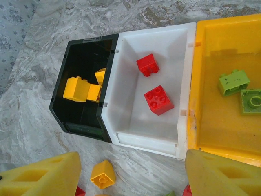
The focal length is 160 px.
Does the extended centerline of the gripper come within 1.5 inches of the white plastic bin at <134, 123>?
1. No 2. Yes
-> 1
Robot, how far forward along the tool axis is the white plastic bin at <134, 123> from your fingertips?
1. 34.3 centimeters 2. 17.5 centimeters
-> 2
